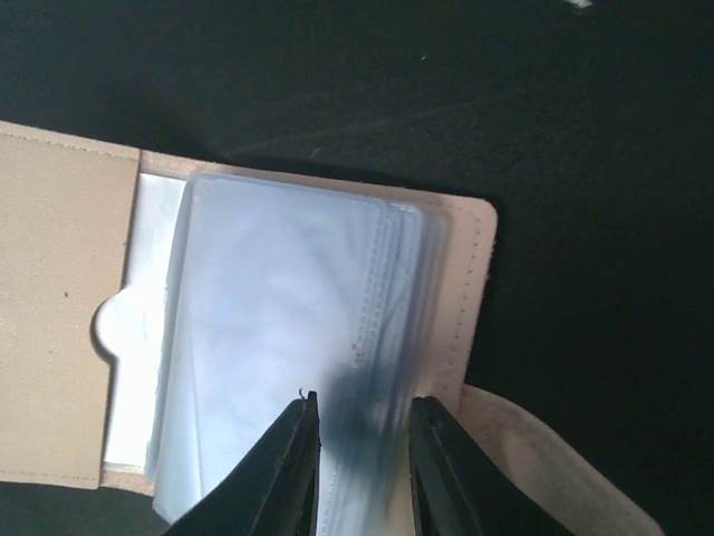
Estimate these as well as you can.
the spot at (228,281) distance from viewpoint (cm): 11.1
depth excess of the spot at (67,31) over the spot at (123,279) (cm): 3.5
how much farther the spot at (199,455) is than the spot at (490,410) (cm): 2.1
